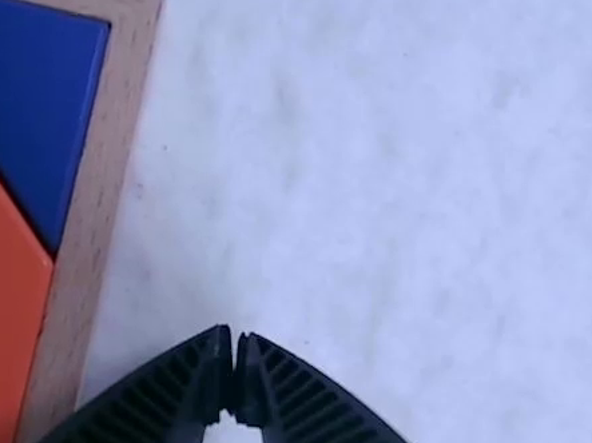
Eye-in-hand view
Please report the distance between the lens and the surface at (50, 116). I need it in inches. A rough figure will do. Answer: About 5 inches.
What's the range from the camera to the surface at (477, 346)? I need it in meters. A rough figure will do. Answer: Approximately 0.14 meters.
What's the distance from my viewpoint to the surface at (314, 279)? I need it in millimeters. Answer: 137 millimeters from the camera.
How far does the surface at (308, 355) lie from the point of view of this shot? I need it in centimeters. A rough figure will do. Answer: Around 13 centimeters.
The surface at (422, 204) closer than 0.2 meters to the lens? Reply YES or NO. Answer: YES
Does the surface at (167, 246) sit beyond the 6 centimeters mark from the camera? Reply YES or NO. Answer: YES
